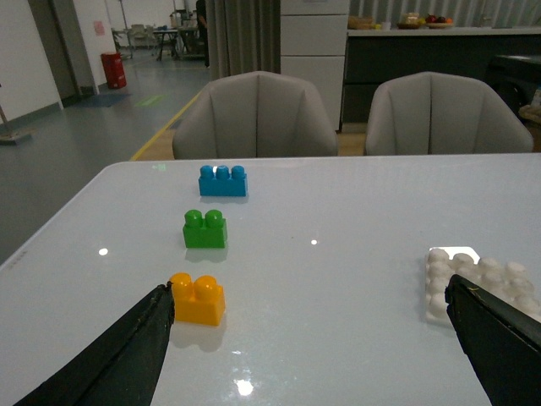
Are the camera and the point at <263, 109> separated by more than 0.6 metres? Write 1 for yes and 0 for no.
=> 1
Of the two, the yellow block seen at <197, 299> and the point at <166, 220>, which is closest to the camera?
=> I'd say the yellow block seen at <197, 299>.
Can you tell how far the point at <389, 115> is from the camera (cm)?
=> 100.7 centimetres or so.
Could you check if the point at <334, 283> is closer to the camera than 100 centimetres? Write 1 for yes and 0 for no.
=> 1
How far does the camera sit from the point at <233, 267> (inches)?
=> Its depth is about 20.1 inches.
